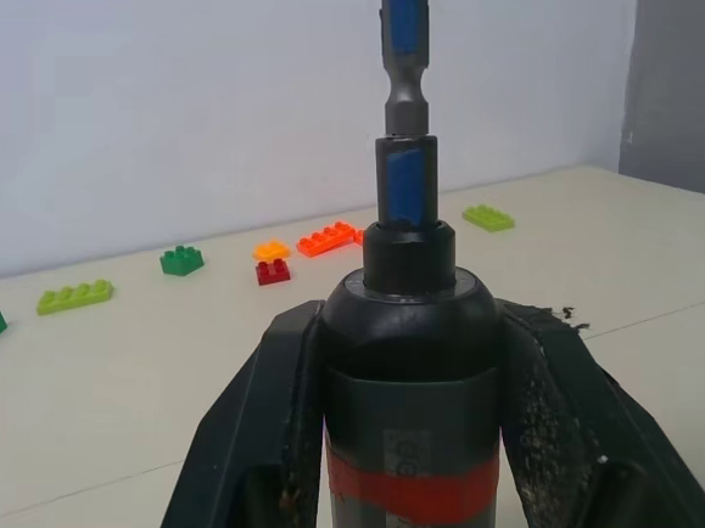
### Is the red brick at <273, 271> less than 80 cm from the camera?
yep

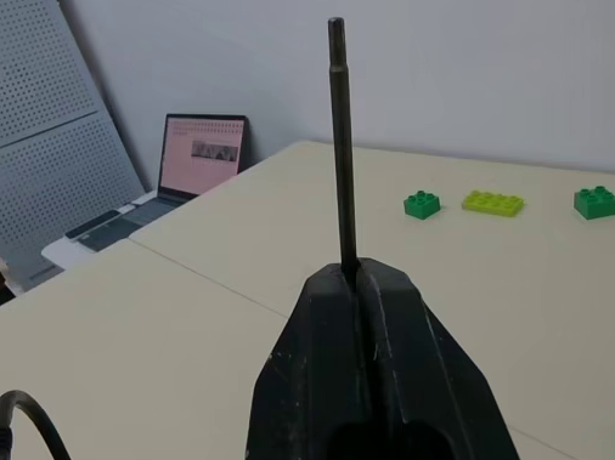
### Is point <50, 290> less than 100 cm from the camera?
yep

